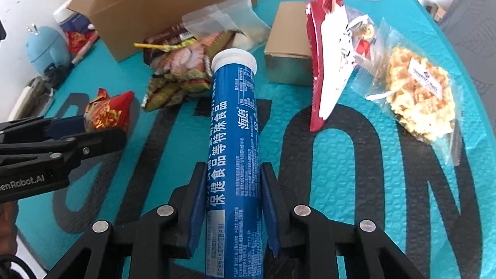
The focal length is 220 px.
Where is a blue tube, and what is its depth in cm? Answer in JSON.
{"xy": [234, 163], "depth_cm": 10.4}
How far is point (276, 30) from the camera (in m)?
0.20
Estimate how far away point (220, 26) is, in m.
0.22
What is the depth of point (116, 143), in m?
0.15
